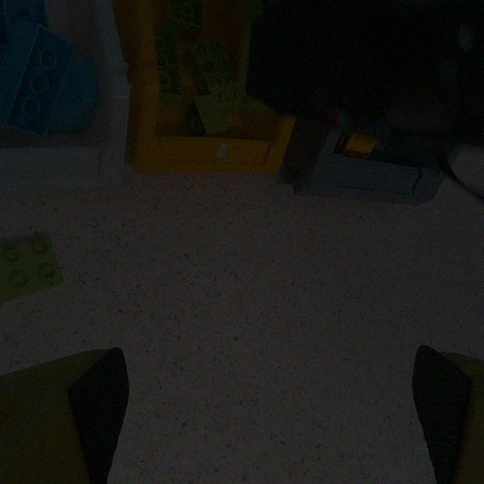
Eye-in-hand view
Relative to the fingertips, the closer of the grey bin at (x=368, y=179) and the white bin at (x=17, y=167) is the white bin.
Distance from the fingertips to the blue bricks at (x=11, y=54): 26.0 cm.
